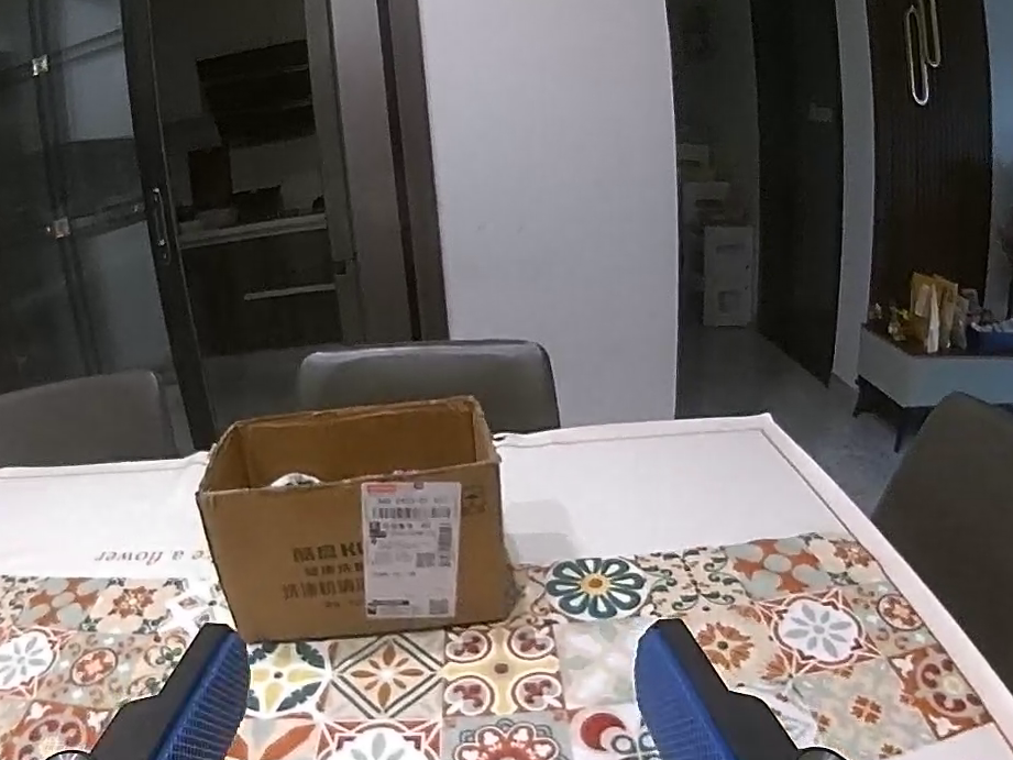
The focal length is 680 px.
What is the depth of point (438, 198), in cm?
152.9
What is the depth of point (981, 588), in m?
0.486
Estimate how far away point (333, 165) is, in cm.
174.6
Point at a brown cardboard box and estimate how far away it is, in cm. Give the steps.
Position in the image: (298, 558)
Edges: (207, 536), (500, 506)
Apparent span = √((500 − 207)² + (536 − 506)²) = 295 px
Physical span ≈ 22.7 cm
Depth = focal length × physical span / apparent span = 680 × 22.7 / 295 = 52.3 cm
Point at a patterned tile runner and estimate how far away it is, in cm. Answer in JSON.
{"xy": [513, 722], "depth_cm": 45.6}
